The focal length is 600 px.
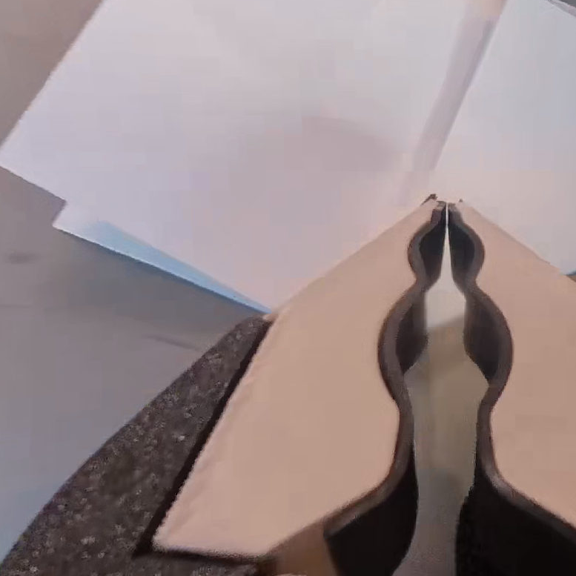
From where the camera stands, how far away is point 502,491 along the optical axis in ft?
0.219

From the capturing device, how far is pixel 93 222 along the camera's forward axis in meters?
0.189

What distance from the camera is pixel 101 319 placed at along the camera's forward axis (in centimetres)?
18.3

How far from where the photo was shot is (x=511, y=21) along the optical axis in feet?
0.615

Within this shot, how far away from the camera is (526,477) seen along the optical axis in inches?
2.64
